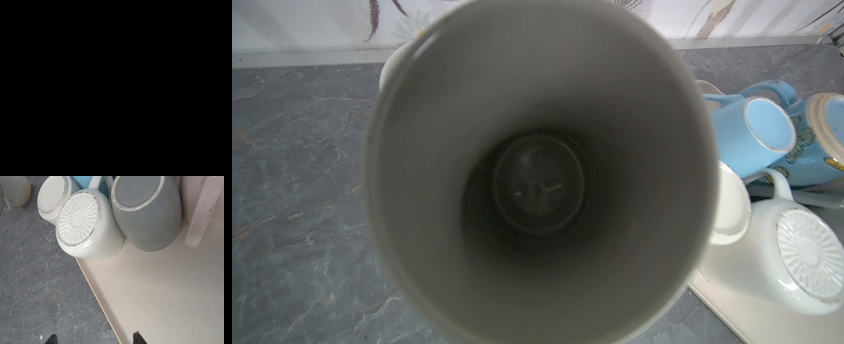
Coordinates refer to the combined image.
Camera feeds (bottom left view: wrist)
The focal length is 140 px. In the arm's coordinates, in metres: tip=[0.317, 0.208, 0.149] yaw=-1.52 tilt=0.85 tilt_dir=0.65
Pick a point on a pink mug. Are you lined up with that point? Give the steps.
Pink mug: pixel (220, 181)
Spot straight below the gripper: (141, 319)
Error right in the picture ≈ 0.090 m
Error up in the picture ≈ 0.118 m
Picture right, in the arm's axes = (cos(yaw), sin(yaw)) = (cos(-1.52), sin(-1.52)) = (0.051, -0.999)
Picture up, in the arm's axes = (-sin(yaw), cos(yaw)) = (0.999, 0.051)
Move = error right · picture right + error up · picture up = 0.090 · (0.051, -0.999) + 0.118 · (0.999, 0.051) = (0.122, -0.084) m
New position = tip + move = (0.317, 0.208) + (0.122, -0.084) = (0.439, 0.124) m
Length of the move = √(0.122² + (-0.084)²) = 0.148 m
Lined up (within 0.02 m)? 0.148 ≥ 0.02, so no
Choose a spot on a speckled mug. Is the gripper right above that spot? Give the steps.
Speckled mug: pixel (10, 181)
Spot straight below the gripper: (141, 319)
Error right in the picture ≈ -0.296 m
Error up in the picture ≈ 0.305 m
Picture right, in the arm's axes = (cos(yaw), sin(yaw)) = (cos(-1.52), sin(-1.52)) = (0.051, -0.999)
Picture up, in the arm's axes = (-sin(yaw), cos(yaw)) = (0.999, 0.051)
Move = error right · picture right + error up · picture up = -0.296 · (0.051, -0.999) + 0.305 · (0.999, 0.051) = (0.290, 0.311) m
New position = tip + move = (0.317, 0.208) + (0.290, 0.311) = (0.607, 0.519) m
Length of the move = √(0.290² + 0.311²) = 0.425 m
Lined up (within 0.02 m)? 0.425 ≥ 0.02, so no
